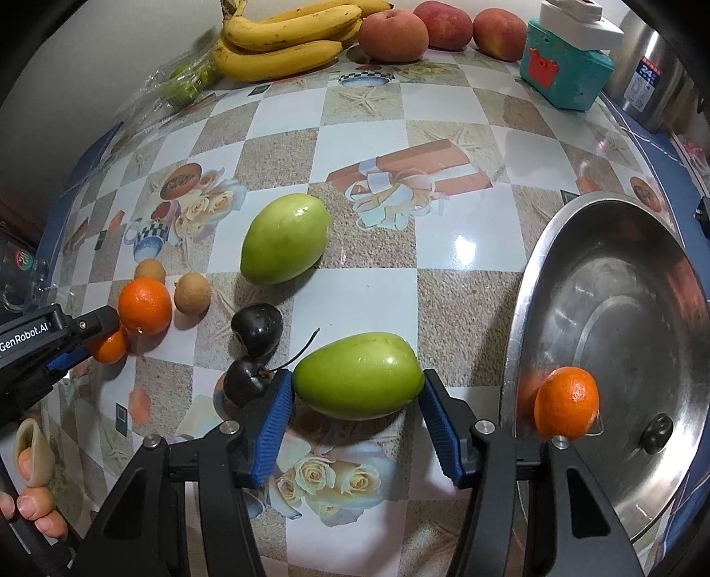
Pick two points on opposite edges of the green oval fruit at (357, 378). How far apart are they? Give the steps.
True size ≈ 3.5 cm
Edges: (344, 338), (370, 418)
Size in the image = sqrt((370 - 344)^2 + (418 - 338)^2) = 84 px
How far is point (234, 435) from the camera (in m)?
0.072
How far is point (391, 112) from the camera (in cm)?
17.4
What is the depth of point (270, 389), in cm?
10.1
